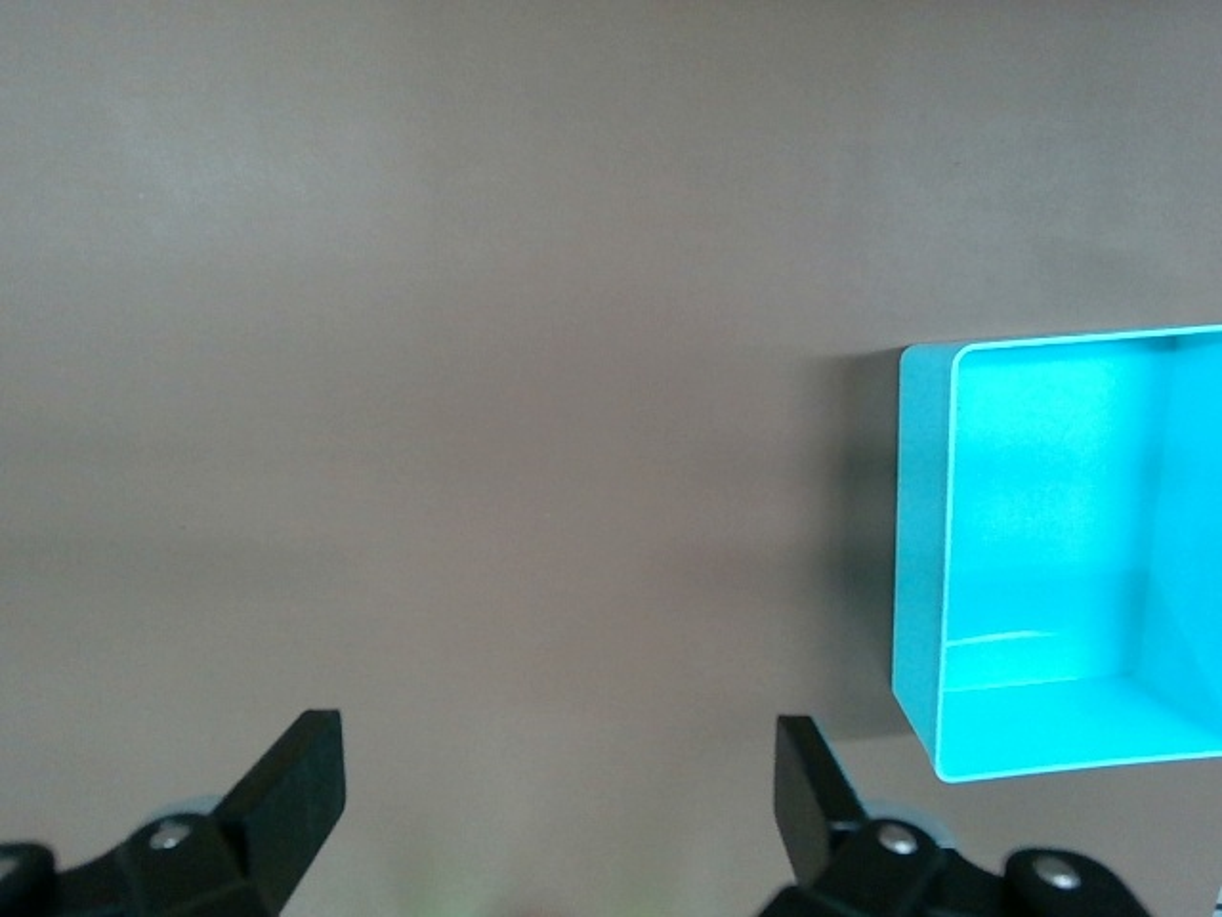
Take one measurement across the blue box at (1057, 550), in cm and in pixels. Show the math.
Actual span ~ 32.4 cm
Edge pixels: (1057, 337), (1057, 768)
Apparent span = 768 - 337 = 431 px
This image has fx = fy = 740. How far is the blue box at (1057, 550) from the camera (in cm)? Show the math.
Depth = focal length * actual span / apparent span = 740 * 32.4 / 431 = 55.6 cm
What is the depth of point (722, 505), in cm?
58.7
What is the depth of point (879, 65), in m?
0.515
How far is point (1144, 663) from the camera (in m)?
0.628
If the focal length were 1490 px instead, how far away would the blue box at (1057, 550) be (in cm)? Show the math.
Depth = focal length * actual span / apparent span = 1490 * 32.4 / 431 = 112.0 cm
